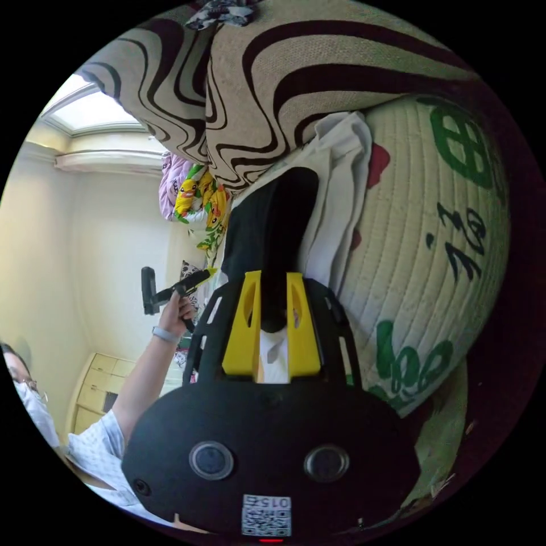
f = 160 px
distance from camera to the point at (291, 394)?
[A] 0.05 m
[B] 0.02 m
A
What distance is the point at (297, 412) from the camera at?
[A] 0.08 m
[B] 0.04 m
B
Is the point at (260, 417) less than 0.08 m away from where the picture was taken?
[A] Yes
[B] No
A
